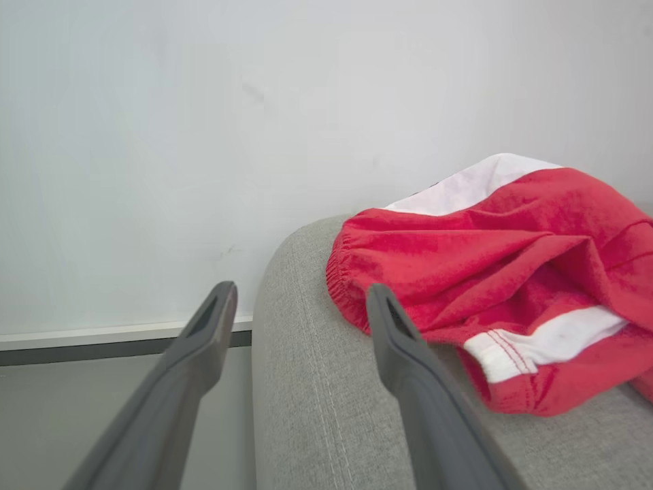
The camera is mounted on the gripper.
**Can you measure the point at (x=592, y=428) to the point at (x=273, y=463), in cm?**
17.4 centimetres

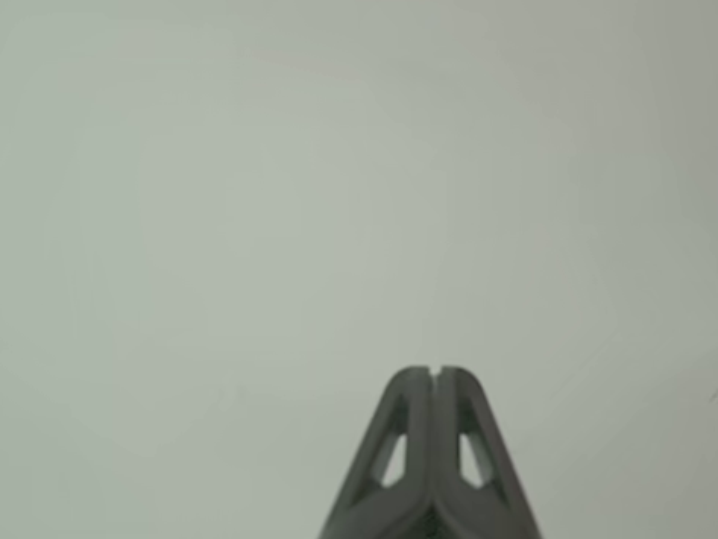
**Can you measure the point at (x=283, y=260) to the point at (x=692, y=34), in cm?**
33.4 centimetres

